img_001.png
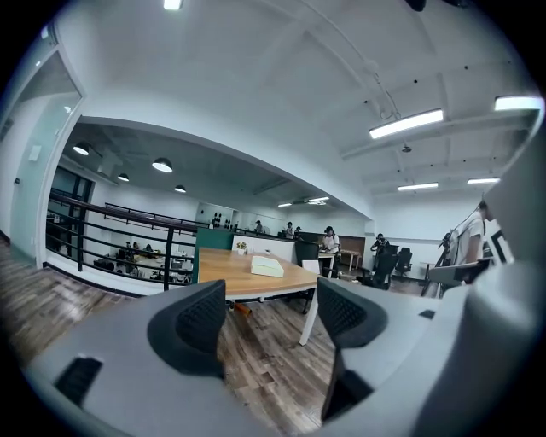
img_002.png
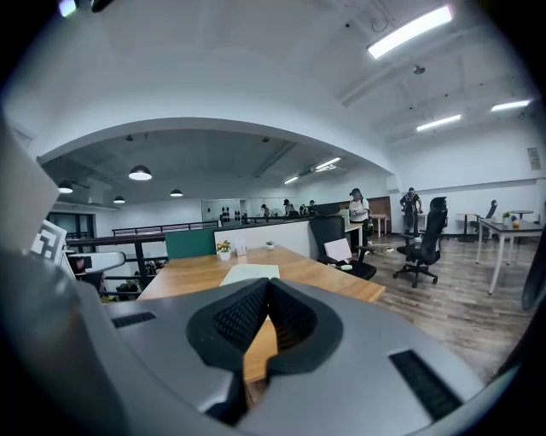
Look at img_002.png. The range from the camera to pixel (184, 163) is 4.52 m.
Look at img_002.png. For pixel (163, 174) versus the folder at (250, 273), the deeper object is pixel (163, 174).
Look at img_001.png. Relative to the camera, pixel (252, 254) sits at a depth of 1.56 m.
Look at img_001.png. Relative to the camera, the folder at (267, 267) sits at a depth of 0.91 m.
